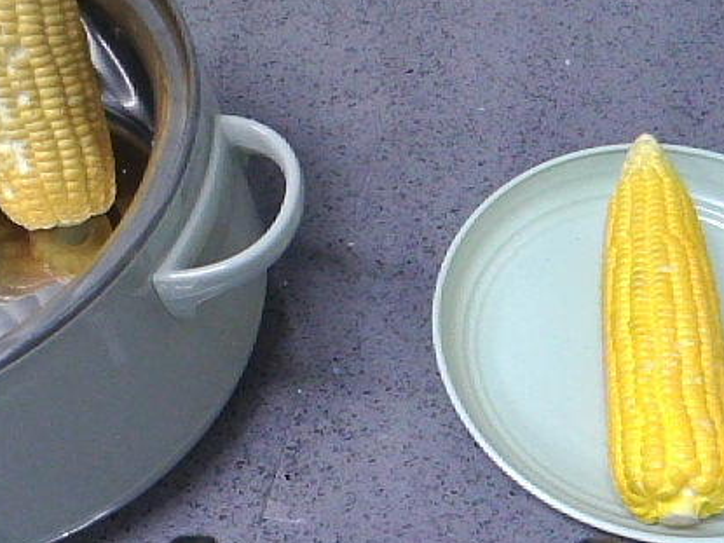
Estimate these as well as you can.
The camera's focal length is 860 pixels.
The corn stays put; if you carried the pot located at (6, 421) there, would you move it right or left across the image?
right

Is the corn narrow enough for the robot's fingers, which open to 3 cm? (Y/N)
N

